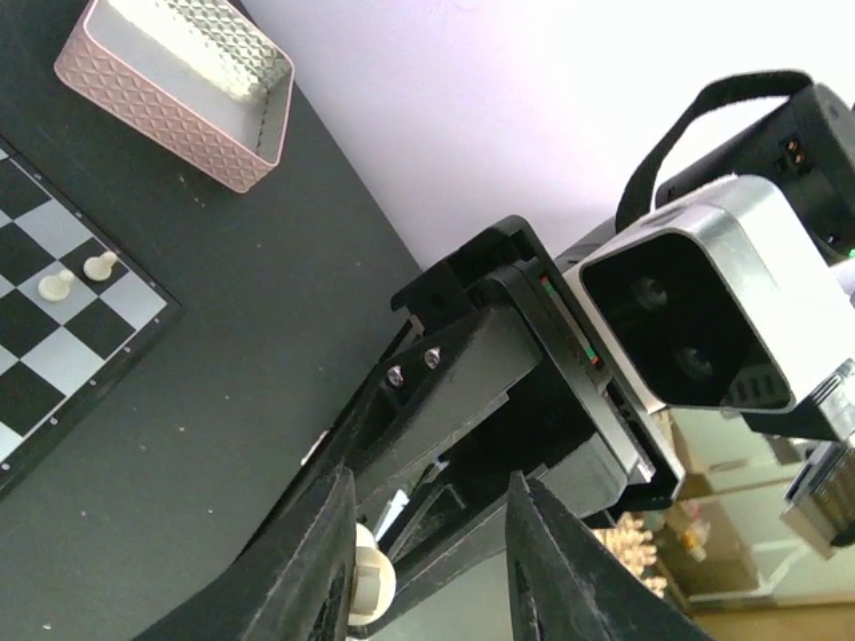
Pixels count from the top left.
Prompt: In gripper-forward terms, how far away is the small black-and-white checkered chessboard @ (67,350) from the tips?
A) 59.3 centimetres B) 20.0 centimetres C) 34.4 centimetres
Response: B

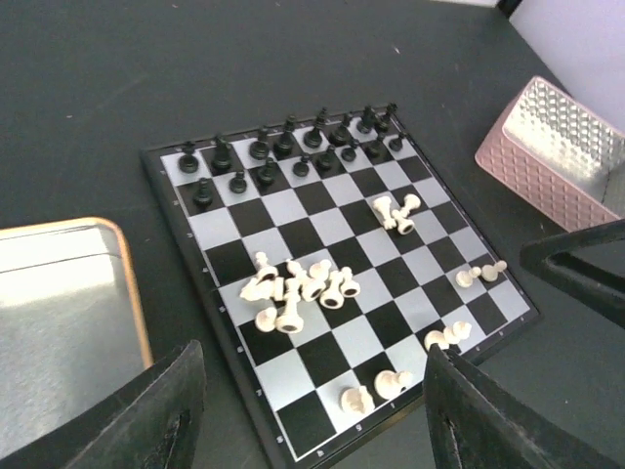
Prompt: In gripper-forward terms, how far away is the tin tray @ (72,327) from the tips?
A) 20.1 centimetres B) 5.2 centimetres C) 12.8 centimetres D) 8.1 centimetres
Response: C

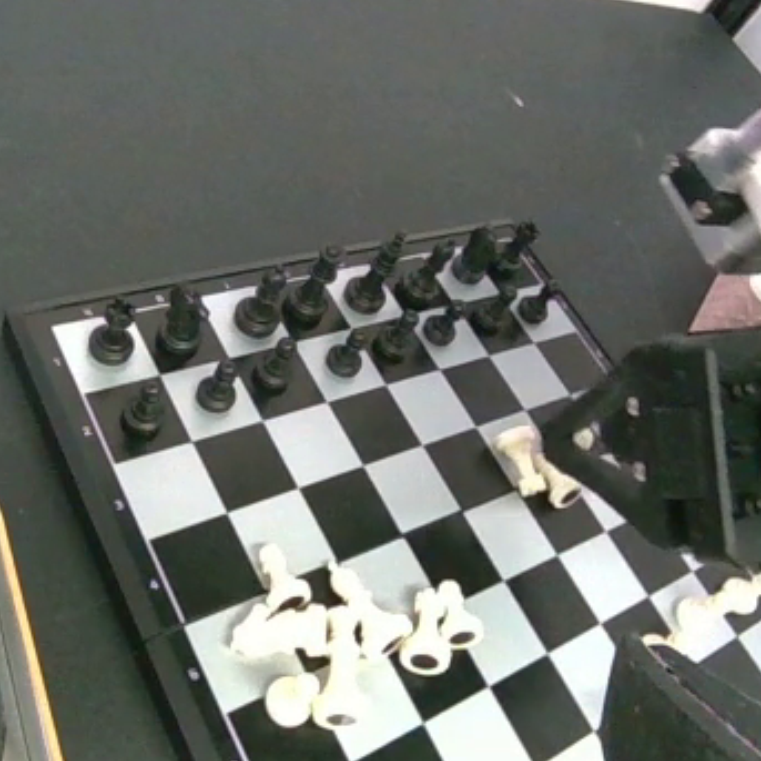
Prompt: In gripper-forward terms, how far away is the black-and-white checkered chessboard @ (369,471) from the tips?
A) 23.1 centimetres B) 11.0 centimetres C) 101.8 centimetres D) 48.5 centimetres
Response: A

